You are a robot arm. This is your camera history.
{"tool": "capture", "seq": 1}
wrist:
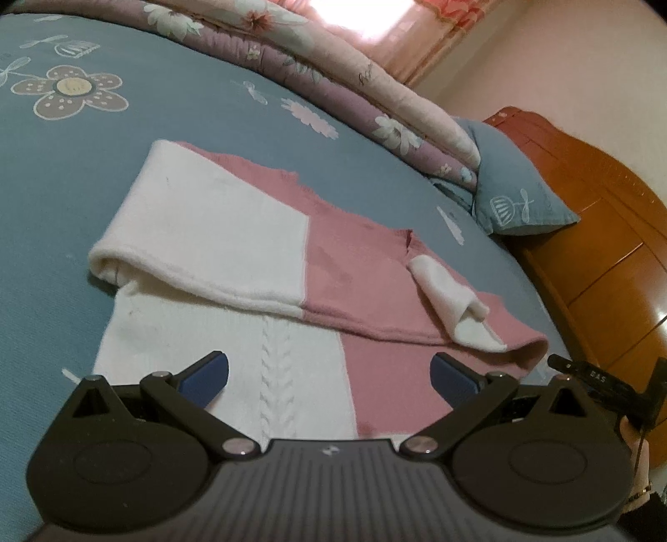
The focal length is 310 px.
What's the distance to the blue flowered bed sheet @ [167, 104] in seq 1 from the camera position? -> 11.8 in, roughly.
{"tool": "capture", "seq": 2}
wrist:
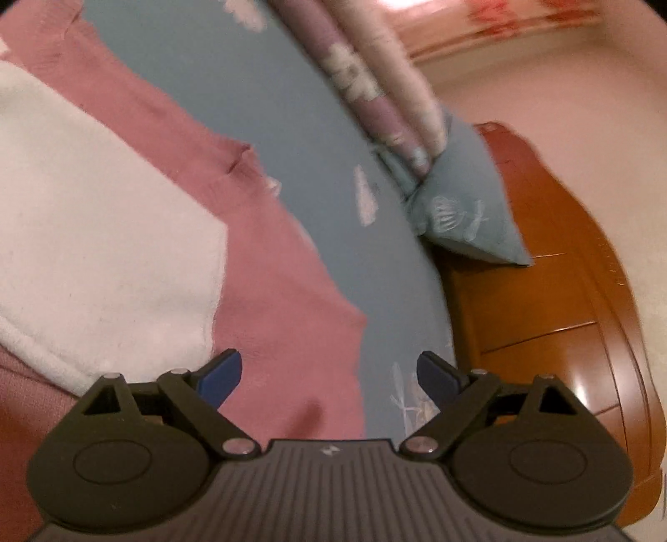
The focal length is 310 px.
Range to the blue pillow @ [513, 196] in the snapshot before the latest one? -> Close to 34.4 in.
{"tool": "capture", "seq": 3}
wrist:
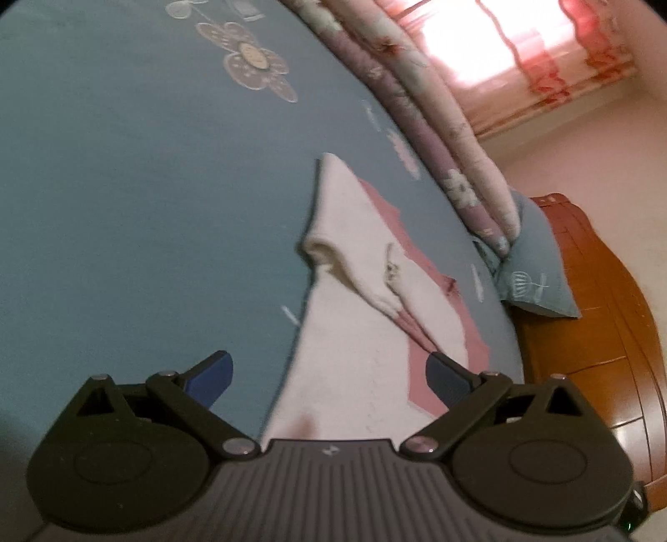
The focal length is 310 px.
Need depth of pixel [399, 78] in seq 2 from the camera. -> Roughly 24.0 in from the viewpoint.
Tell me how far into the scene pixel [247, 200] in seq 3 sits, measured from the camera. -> Looks like 8.4 in.
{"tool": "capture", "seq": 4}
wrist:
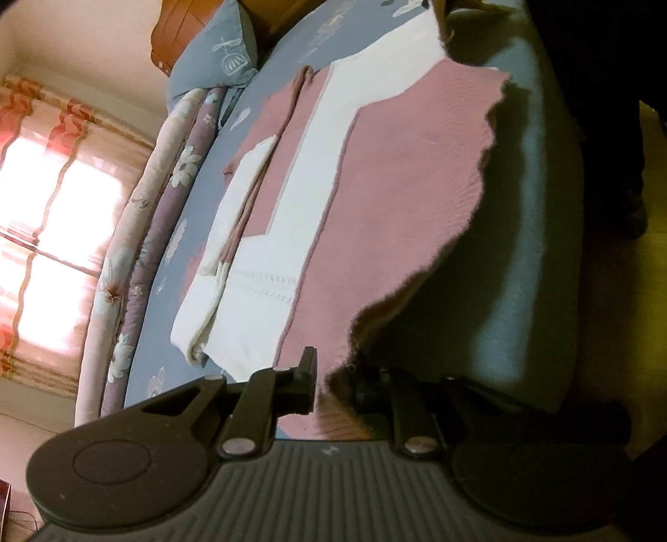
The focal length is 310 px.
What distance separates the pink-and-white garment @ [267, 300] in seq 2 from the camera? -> Depth: 7.7 in.
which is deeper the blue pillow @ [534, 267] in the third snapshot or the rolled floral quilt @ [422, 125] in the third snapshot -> The blue pillow is the more distant one.
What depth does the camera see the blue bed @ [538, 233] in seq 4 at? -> Its depth is about 5.0 in.
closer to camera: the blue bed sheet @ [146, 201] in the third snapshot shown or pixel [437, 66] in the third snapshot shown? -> That would be the blue bed sheet @ [146, 201] in the third snapshot shown.
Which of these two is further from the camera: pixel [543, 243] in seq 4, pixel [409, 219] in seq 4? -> Pixel [409, 219] in seq 4 sits farther back.
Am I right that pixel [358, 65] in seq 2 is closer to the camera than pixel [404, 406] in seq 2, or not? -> no
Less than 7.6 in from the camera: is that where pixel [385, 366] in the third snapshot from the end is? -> no
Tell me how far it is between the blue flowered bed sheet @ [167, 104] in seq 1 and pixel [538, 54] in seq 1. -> My estimate is 86.6 in.
